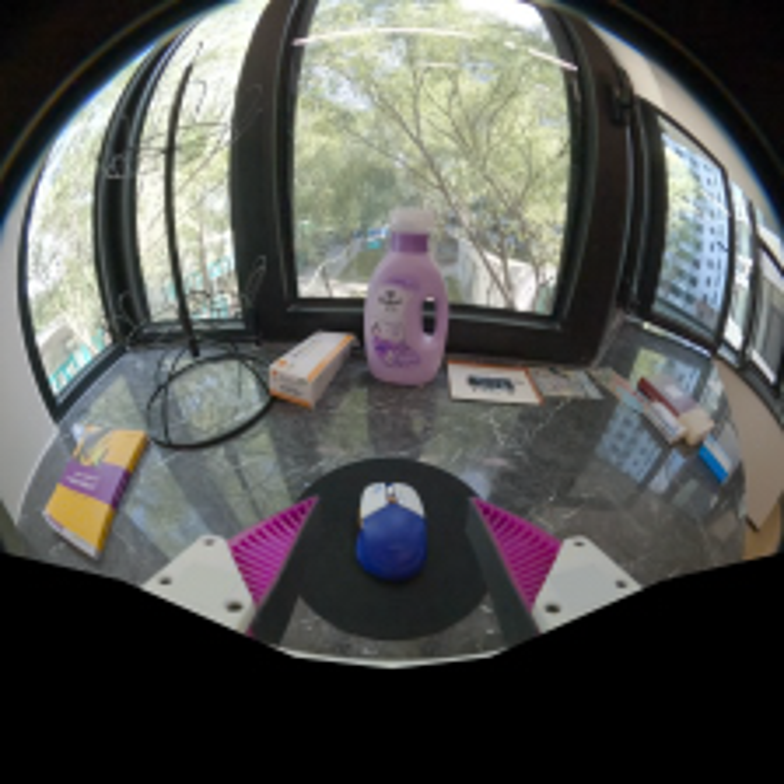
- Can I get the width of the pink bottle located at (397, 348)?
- about 11.3 cm
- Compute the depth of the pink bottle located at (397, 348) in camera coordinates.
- about 46.6 cm
